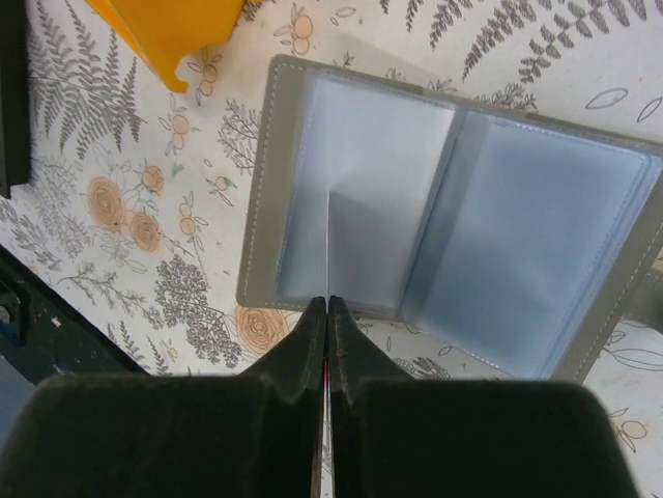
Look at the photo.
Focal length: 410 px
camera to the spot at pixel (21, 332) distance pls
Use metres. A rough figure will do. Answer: 0.40 metres
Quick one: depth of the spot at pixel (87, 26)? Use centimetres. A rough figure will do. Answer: 25 centimetres
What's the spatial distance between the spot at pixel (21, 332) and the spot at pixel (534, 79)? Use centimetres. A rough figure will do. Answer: 48 centimetres
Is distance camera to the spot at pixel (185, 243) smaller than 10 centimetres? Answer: no
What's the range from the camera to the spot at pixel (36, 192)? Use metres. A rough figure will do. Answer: 0.33 metres
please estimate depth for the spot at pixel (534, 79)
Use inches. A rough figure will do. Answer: 6 inches
